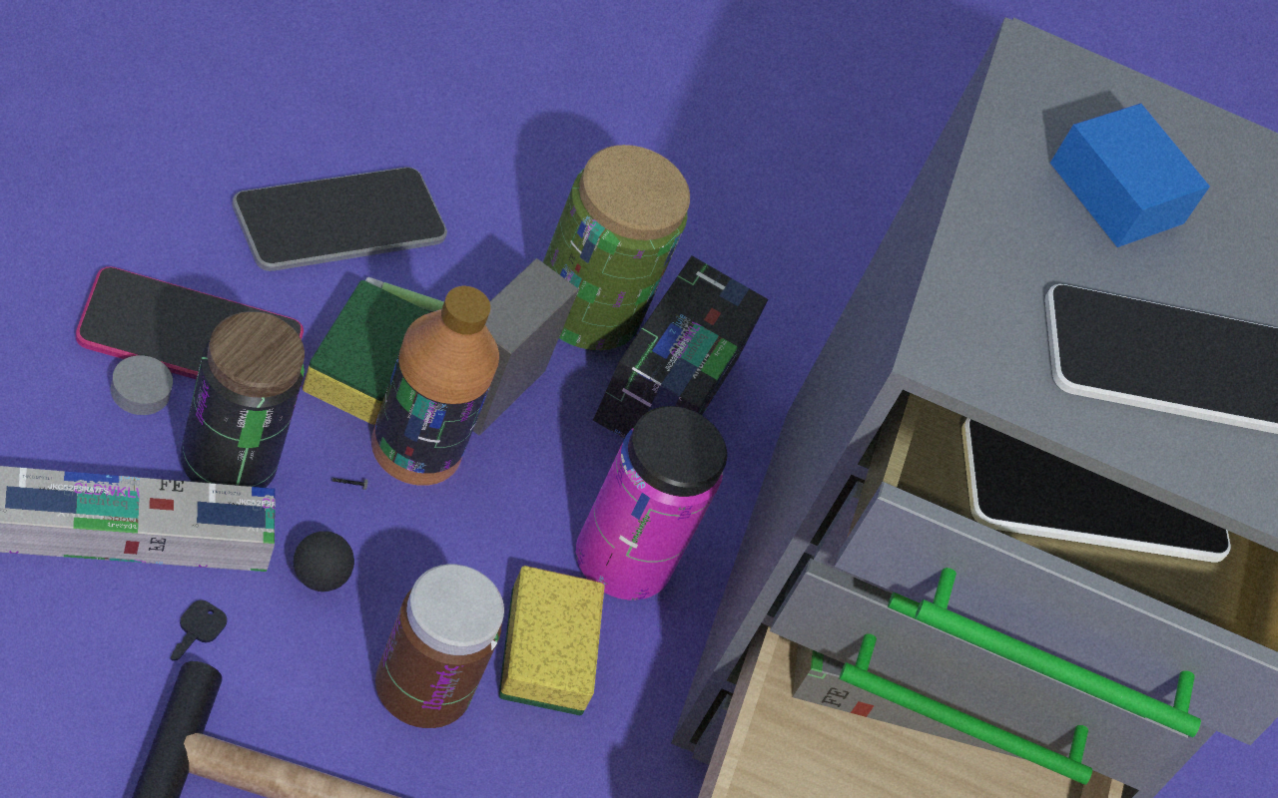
Of the bottle located at 436,390 and the point at 1084,23, the more distant from the viewpoint is the point at 1084,23.
The distance from the camera to the point at 319,262 comes out to 1.80 metres.
The depth at the key located at 200,625 is 1.59 metres.
The depth at the sponge located at 552,640 is 1.63 metres.
